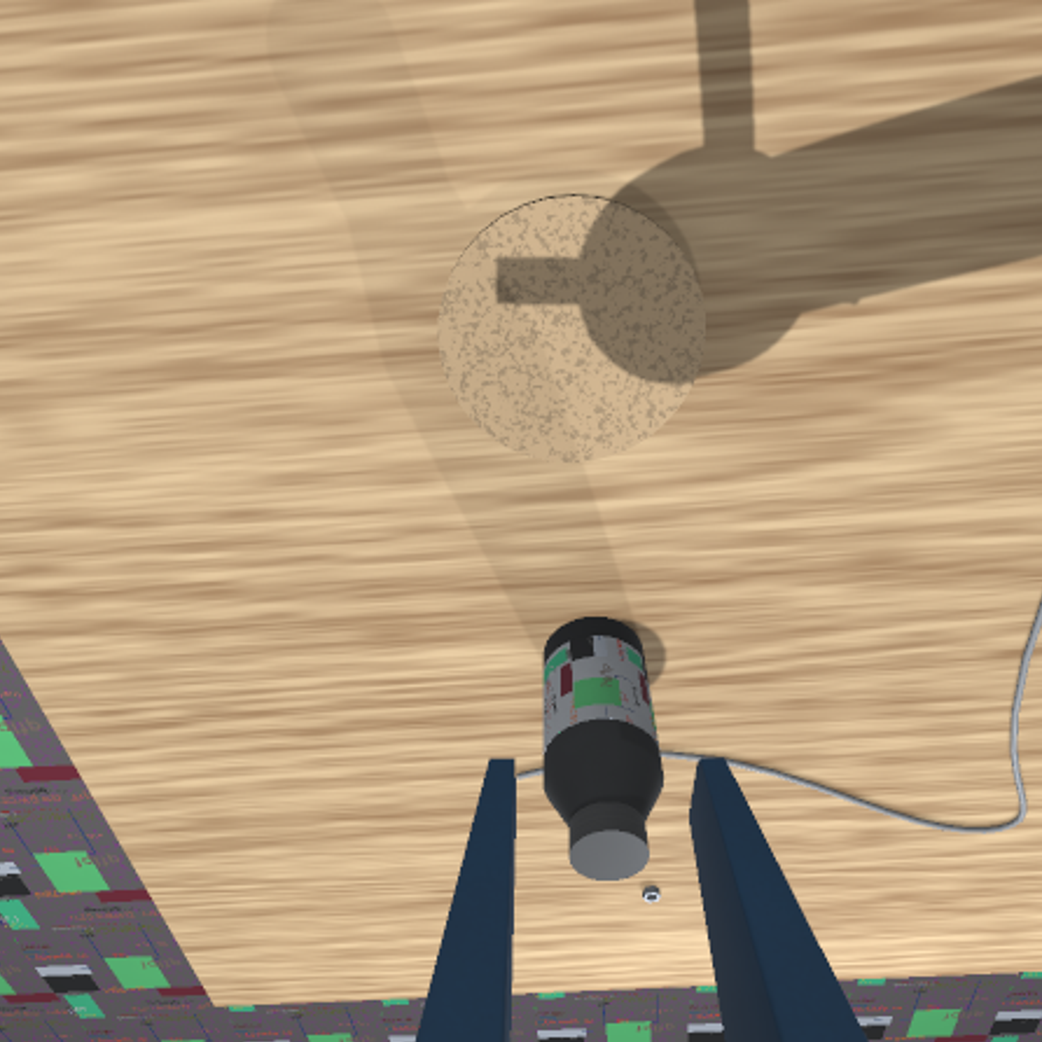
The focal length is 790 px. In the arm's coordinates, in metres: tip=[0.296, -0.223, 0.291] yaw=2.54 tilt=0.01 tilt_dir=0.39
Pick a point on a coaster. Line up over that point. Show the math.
Coaster: pixel (571, 328)
Spot straight below the gripper: (566, 324)
Offset right in the image ≈ 0.002 m
Offset up in the image ≈ -0.001 m
Image right, in the arm's axes = (cos(yaw), sin(yaw)) = (cos(2.54), sin(2.54)) = (-0.824, 0.566)
Image up, in the arm's axes = (-sin(yaw), cos(yaw)) = (-0.566, -0.824)
Move = offset right × image right + offset up × image up = 0.002 × (-0.824, 0.566) + (-0.001) × (-0.566, -0.824) = (-0.001, 0.002) m
Target = tip + move = (0.296, -0.223) + (-0.001, 0.002) = (0.295, -0.221) m
Distance to move = √((-0.001)² + 0.002²) = 0.002 m
Lined up already (within 0.02 m)? 0.002 < 0.02, so yes
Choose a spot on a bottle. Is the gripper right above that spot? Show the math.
Bottle: pixel (599, 744)
Spot straight below the gripper: (566, 324)
Offset right in the image ≈ 0.016 m
Offset up in the image ≈ -0.142 m
Image right, in the arm's axes = (cos(yaw), sin(yaw)) = (cos(2.54), sin(2.54)) = (-0.824, 0.566)
Image up, in the arm's axes = (-sin(yaw), cos(yaw)) = (-0.566, -0.824)
Move = offset right × image right + offset up × image up = 0.016 × (-0.824, 0.566) + (-0.142) × (-0.566, -0.824) = (0.067, 0.126) m
Target = tip + move = (0.296, -0.223) + (0.067, 0.126) = (0.363, -0.097) m
Distance to move = √(0.067² + 0.126²) = 0.143 m
Lined up (within 0.02 m)? 0.143 ≥ 0.02, so no
